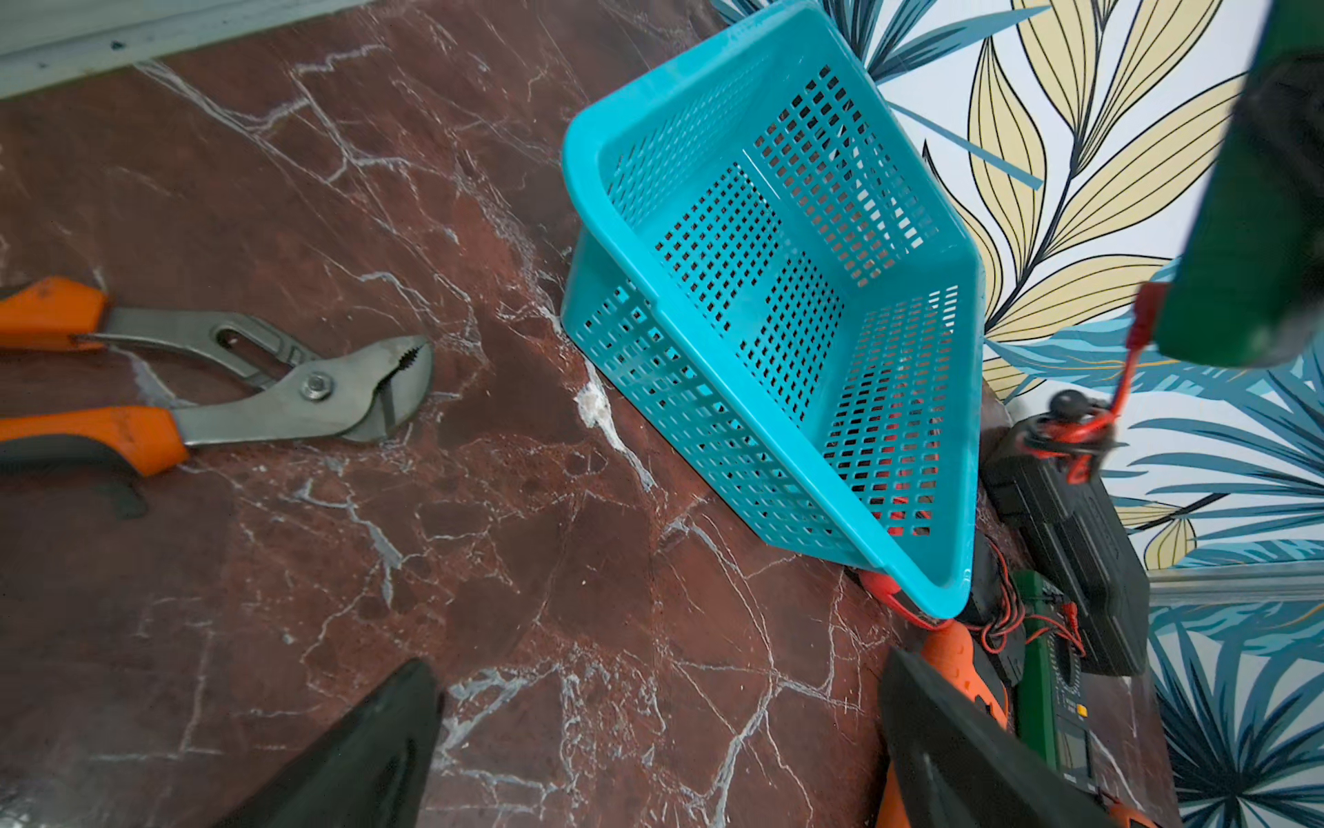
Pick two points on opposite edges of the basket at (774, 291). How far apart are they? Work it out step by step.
Actual span ≈ 26.4 cm
Edge pixels: (638, 79), (966, 596)
Apparent span = √((966 - 638)² + (596 - 79)²) = 612 px
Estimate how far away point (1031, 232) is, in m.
0.536
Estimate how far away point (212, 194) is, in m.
0.184
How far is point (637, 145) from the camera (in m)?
0.205
